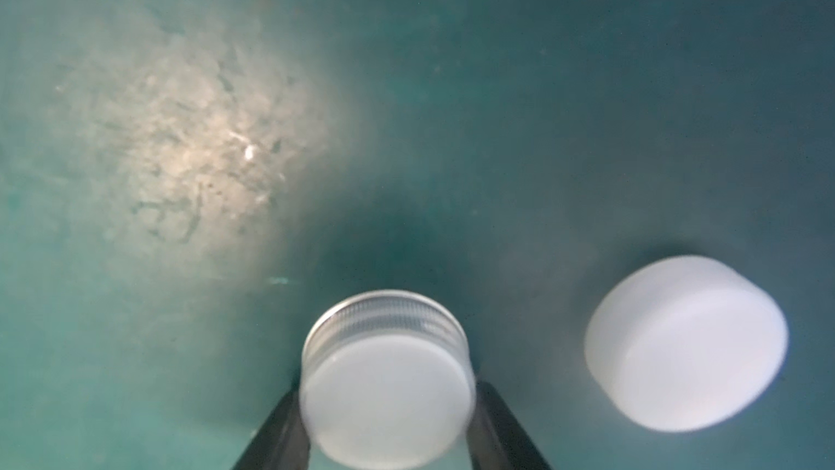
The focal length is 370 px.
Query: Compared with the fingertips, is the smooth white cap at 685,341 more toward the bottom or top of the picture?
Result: top
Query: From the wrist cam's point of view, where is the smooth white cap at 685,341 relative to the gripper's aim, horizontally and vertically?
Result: right by 0.063 m / up by 0.029 m
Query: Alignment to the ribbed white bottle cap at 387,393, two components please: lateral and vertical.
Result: right by 0.002 m / up by 0.019 m
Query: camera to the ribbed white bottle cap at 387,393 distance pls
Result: 0.078 m
